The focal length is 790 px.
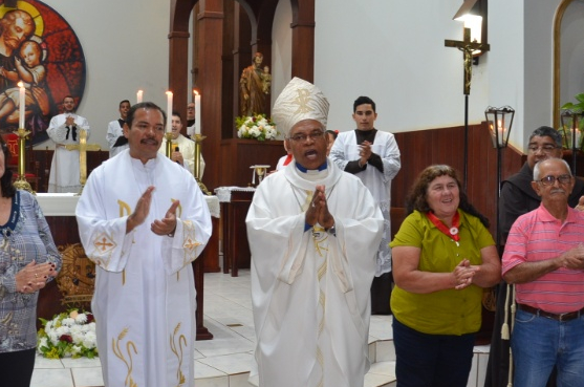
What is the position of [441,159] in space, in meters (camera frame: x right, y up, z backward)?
(1.36, 0.30, -7.27)

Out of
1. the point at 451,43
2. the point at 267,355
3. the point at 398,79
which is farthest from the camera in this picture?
the point at 398,79

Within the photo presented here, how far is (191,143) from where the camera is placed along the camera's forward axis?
9.31 meters

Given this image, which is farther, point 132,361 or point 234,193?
point 234,193

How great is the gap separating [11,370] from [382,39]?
612 cm

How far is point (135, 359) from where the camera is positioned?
3.57 m

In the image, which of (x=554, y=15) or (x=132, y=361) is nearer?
(x=132, y=361)

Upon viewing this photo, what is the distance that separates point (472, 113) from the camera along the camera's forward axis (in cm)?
691

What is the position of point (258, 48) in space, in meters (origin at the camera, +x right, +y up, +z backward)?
(-0.49, 2.10, -11.50)

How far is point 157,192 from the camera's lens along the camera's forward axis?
3757 mm

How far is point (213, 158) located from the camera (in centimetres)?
939

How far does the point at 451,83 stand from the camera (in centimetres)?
717

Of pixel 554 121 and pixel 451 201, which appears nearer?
pixel 451 201

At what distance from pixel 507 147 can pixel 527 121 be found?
0.25 meters

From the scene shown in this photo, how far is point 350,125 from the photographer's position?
908 centimetres

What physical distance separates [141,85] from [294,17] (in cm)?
471

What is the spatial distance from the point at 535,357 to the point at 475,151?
322cm

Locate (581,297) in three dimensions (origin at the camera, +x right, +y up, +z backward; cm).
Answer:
(135, -49, -380)

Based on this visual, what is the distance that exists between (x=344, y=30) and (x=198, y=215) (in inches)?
223

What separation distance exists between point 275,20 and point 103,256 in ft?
27.3

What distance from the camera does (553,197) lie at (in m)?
3.79

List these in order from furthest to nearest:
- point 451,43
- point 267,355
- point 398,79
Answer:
1. point 398,79
2. point 451,43
3. point 267,355

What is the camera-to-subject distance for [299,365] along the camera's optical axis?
3.51 meters
